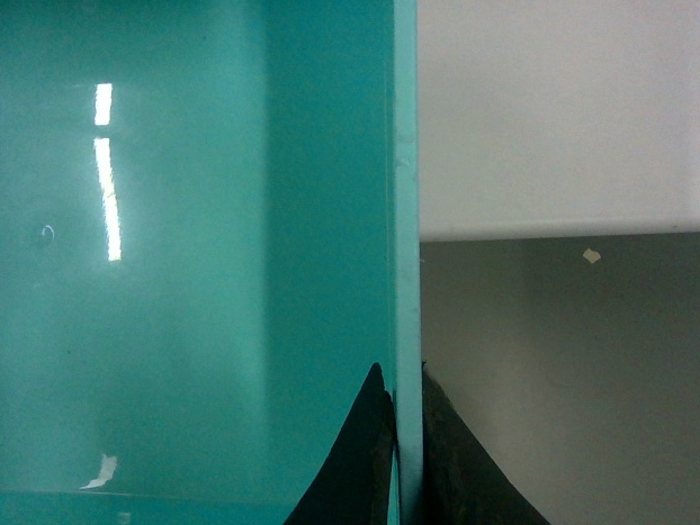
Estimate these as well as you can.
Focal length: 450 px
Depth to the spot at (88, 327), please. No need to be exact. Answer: ~19 centimeters
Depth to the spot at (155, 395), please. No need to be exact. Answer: ~19 centimeters
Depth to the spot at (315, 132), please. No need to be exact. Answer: ~18 centimeters
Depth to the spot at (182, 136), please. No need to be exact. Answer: ~19 centimeters
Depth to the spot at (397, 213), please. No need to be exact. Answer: ~8 centimeters
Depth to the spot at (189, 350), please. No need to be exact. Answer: ~18 centimeters
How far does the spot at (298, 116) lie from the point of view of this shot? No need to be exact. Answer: ~18 centimeters
